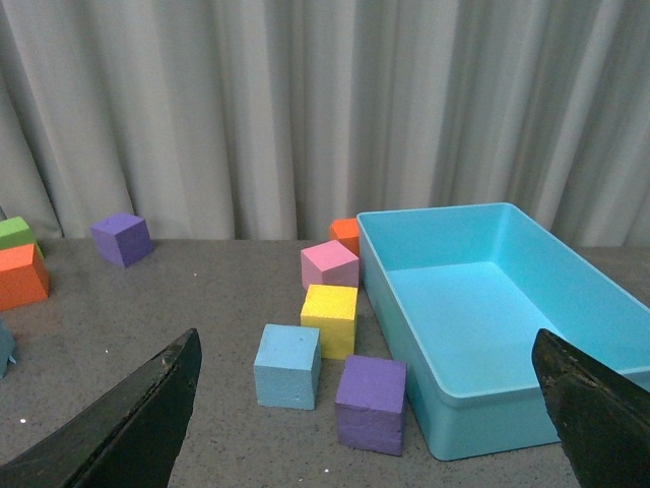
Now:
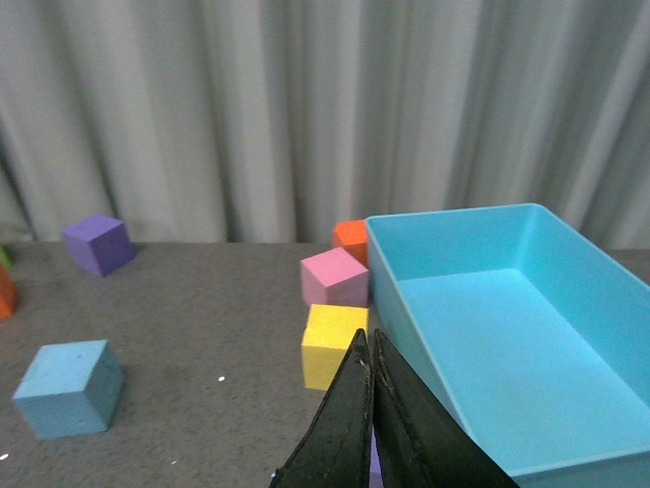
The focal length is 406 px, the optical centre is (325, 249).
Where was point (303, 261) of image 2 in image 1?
[302, 251]
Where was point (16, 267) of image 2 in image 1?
[48, 259]
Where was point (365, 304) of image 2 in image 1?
[355, 286]
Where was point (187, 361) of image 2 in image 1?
[201, 334]
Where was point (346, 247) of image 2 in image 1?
[341, 240]
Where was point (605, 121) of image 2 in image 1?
[568, 131]
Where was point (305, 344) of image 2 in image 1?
[303, 314]
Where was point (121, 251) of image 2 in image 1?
[142, 245]
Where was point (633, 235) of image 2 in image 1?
[599, 233]
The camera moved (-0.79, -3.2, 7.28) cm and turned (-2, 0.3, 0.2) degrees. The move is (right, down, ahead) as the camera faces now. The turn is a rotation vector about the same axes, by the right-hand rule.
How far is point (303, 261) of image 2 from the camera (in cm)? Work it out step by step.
In image 1: (302, 251)
Lens distortion: small
With the camera's turn undone = (302, 251) rotated by (2, -0.3, -0.2) degrees = (300, 237)
Parallax in y = 237 - 261 = -24 px
Pixels from centre = 237 - 249 = -12 px
Depth = (focal length · move down - pixels from centre · move ahead) / parallax = (406 · (-3.2) - (-12) · 7.28) / (-24) = (-1299.2 - (-87.36)) / (-24) = -1211.84 / (-24) = 50.5 cm
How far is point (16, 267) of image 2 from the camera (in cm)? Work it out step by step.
In image 1: (48, 259)
Lens distortion: small
With the camera's turn undone = (48, 259) rotated by (2, -0.3, -0.2) degrees = (45, 246)
Parallax in x = 45 - 16 = 29 px
Pixels from centre = 45 - 325 = -280 px
Depth = (focal length · move right - pixels from centre · move ahead) / parallax = (406 · (-0.79) - (-280) · 7.28) / 29 = (-320.74 - (-2038.4)) / 29 = 1717.66 / 29 = 59.2 cm
